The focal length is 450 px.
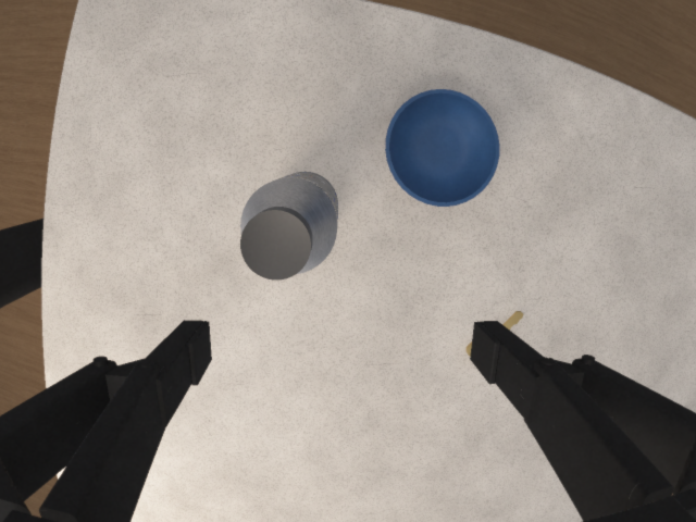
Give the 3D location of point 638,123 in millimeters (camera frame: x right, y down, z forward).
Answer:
(258, -120, 328)

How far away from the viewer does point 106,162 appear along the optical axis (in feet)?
1.08

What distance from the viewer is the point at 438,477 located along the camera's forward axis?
403mm

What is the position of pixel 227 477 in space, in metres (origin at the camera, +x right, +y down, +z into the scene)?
(-0.118, 0.216, 0.400)

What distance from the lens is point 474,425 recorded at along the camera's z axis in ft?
1.28

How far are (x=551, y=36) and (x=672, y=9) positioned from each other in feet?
1.76

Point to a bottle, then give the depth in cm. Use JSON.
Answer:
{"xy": [285, 230], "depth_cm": 18.4}

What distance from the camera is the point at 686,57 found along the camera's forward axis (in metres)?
1.11

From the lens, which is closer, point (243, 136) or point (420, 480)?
point (243, 136)

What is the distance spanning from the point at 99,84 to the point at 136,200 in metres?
0.11

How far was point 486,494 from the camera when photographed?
411 millimetres

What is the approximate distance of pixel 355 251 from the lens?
1.148 feet

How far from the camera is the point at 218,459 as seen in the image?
15.54 inches

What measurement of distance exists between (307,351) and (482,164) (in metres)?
0.20

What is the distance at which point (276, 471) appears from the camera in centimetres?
39.8

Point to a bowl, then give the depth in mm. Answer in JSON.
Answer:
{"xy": [442, 147], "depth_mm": 328}

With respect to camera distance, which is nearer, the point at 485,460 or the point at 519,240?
the point at 519,240

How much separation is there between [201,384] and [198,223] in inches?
5.68
